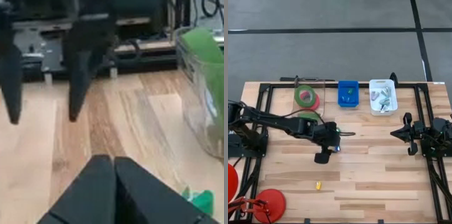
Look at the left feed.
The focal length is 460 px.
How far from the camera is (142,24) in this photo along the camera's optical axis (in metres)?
0.38

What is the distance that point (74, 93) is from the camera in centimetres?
35.5

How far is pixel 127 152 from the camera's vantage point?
20.15 inches

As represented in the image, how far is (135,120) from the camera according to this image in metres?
0.59

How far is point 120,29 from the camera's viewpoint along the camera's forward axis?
388 millimetres

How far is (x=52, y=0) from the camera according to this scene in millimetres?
351

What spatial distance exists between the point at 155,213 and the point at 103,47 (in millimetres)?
309

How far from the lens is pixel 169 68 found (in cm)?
77.7

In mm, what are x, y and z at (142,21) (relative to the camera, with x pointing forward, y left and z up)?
(369, -24, 73)

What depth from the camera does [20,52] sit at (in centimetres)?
38.9

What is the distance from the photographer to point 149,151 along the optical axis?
51.3 cm

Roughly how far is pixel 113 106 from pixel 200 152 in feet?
0.57

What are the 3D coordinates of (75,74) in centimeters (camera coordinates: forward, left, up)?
(35.3, 2.9, 3.0)

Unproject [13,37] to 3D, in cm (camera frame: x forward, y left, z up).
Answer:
(38.1, 8.4, 6.3)
